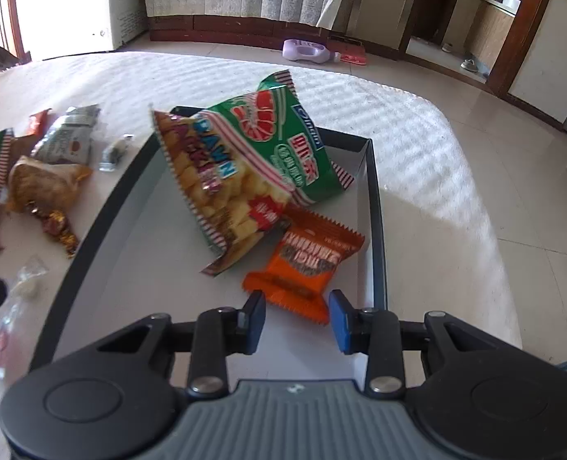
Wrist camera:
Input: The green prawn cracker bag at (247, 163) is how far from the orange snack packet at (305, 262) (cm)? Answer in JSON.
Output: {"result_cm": 7}
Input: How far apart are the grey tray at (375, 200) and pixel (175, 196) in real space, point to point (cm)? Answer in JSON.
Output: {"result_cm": 15}
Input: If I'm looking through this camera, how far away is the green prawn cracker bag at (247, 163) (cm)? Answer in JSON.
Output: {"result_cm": 17}
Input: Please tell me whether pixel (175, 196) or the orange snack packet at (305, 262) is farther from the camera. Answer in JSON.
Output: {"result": "pixel (175, 196)"}
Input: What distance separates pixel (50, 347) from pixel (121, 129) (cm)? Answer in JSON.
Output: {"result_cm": 24}
